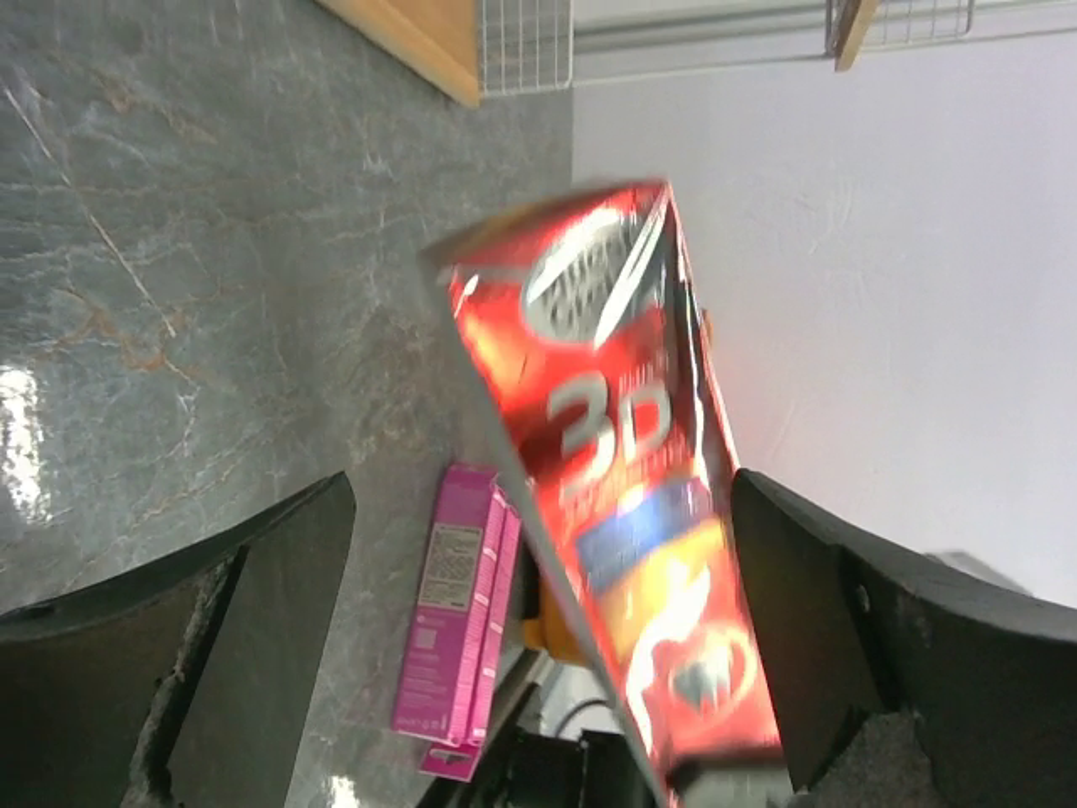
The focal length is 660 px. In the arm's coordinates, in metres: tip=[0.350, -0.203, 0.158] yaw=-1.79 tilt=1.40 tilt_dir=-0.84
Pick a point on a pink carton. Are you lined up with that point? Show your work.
Pink carton: at (435, 689)
Spot straight below the gripper: (56, 479)
Offset right in the image: about 0.228 m
Offset up in the image: about -0.140 m
Image right, in the arm's axes = (cos(yaw), sin(yaw)) = (cos(-1.79), sin(-1.79)) = (-0.217, -0.976)
Image up, in the arm's axes = (-sin(yaw), cos(yaw)) = (0.976, -0.217)
Move = offset right * image right + offset up * image up = 0.228 * (-0.217, -0.976) + (-0.140) * (0.976, -0.217) = (-0.186, -0.192) m
New position = tip + move = (0.350, -0.203) + (-0.186, -0.192) = (0.164, -0.395) m
Distance to move = sqrt((-0.186)^2 + (-0.192)^2) = 0.267 m
Lined up (within 0.02 m)? 0.267 >= 0.02, so no
